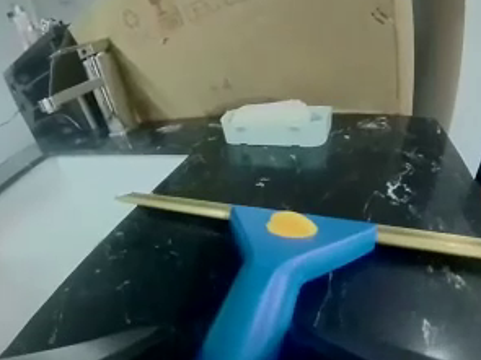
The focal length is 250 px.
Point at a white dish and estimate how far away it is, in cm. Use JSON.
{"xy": [276, 124], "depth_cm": 25.5}
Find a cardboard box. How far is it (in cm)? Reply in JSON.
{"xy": [261, 4], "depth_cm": 23.6}
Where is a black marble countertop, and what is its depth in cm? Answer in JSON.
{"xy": [408, 173], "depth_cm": 18.1}
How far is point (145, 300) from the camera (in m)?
0.134
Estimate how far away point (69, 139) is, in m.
0.561
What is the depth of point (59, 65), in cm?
45.9
